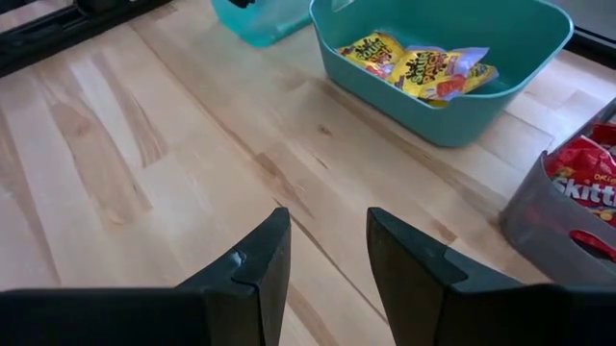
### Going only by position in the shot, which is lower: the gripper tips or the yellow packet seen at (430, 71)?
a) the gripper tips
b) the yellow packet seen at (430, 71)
a) the gripper tips

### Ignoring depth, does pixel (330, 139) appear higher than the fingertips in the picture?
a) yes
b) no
a) yes

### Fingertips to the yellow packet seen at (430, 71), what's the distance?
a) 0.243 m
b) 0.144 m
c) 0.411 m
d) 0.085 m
a) 0.243 m

